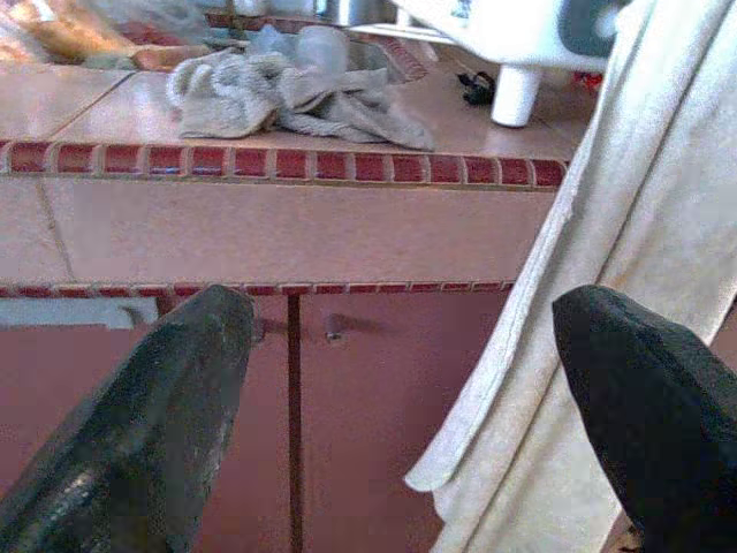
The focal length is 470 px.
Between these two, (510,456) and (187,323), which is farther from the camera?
(510,456)

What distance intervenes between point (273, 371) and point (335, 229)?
0.627 feet

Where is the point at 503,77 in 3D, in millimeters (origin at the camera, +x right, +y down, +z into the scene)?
(81, -115, 277)

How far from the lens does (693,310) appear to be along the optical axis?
26.2 cm

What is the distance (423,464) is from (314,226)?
27.1 centimetres

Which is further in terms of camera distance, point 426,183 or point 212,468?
point 426,183

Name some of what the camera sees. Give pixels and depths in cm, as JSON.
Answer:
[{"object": "crumpled grey rag", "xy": [289, 92], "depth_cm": 25.3}]

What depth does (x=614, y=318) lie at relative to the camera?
0.260ft

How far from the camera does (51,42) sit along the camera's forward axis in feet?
1.378

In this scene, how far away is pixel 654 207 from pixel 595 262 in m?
0.042

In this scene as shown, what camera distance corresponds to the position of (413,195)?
250 mm

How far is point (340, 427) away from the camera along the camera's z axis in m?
0.455

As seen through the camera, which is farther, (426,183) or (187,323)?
(426,183)

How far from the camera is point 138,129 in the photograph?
250 millimetres

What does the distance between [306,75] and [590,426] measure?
0.232 metres

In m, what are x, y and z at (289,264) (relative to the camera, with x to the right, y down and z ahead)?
(-0.046, -0.003, 0.266)

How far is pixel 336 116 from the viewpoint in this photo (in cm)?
26.2

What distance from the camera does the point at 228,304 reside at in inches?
3.36
